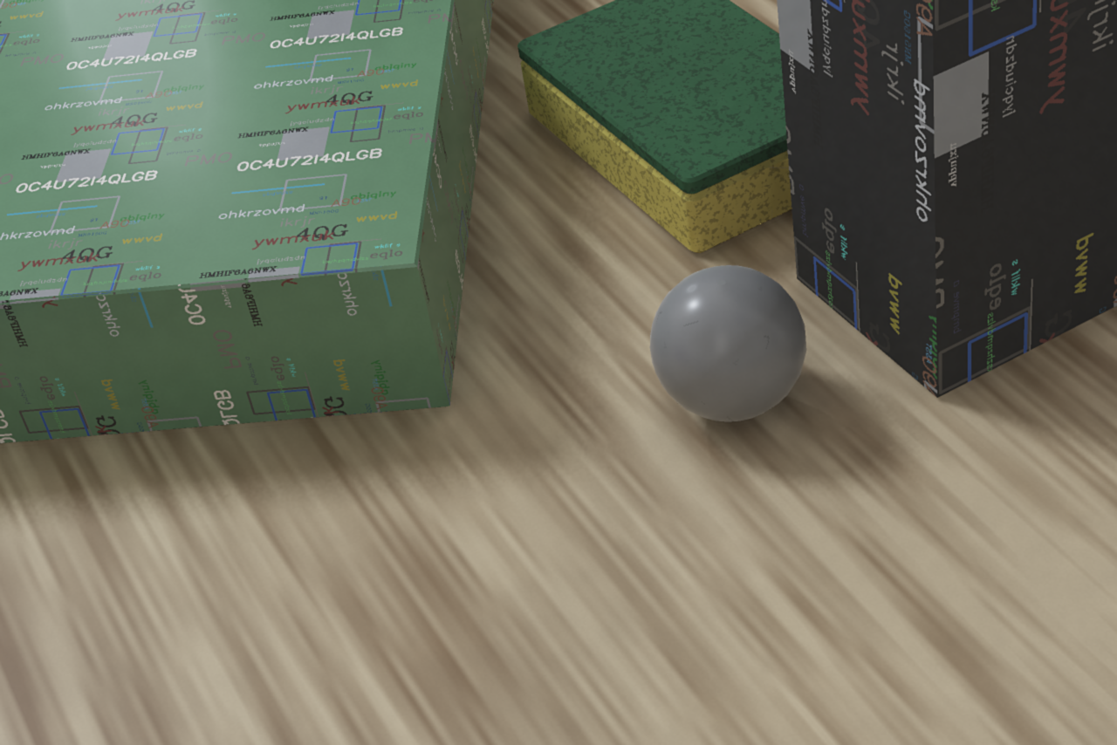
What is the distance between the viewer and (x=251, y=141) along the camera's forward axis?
58.0cm

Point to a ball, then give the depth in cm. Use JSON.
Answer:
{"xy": [728, 343], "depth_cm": 50.7}

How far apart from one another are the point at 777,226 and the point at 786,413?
0.09 meters

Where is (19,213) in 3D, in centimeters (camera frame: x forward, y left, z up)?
(56.8, 15.9, 4.7)

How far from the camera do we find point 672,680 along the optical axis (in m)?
0.47

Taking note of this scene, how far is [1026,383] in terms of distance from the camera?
531 mm

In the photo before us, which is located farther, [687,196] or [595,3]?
[595,3]

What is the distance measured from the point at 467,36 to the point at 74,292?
0.595 feet

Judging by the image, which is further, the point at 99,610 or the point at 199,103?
the point at 199,103

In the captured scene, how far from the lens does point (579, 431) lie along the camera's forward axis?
0.54 m

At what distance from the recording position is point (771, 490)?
0.51 m

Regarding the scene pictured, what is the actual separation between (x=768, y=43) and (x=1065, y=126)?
0.15 metres

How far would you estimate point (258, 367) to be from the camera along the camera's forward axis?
54.8cm

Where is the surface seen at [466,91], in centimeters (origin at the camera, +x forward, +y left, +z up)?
(63.9, 3.1, 9.3)

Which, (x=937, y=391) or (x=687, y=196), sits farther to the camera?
(x=687, y=196)

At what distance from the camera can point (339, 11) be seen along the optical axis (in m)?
0.63

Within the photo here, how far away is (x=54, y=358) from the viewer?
548mm

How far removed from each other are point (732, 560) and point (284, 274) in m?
0.14
